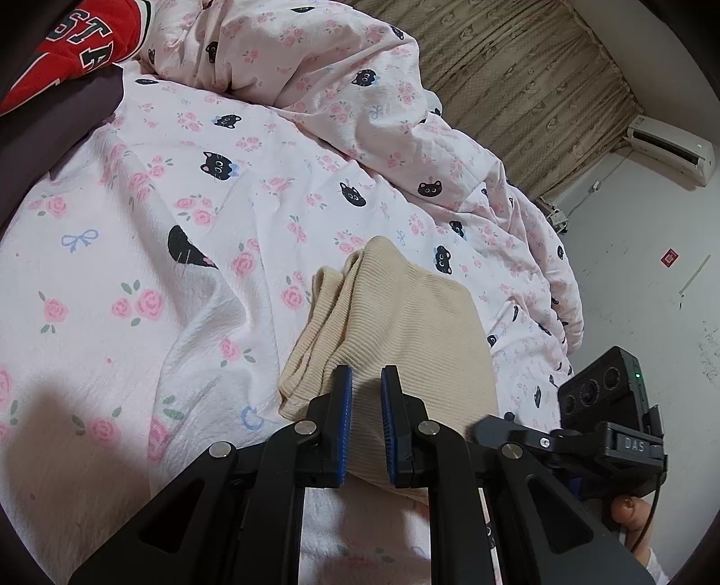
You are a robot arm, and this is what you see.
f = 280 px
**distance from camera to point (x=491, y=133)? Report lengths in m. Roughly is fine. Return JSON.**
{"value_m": 1.52}

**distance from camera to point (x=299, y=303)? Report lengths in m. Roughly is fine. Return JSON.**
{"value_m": 0.13}

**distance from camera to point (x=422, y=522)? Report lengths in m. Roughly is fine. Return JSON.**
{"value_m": 0.09}

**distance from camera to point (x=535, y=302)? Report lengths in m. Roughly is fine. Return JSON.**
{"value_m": 0.40}

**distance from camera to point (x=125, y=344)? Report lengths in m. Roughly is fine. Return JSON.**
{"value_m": 0.06}

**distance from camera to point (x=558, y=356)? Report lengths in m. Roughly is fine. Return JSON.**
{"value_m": 0.45}

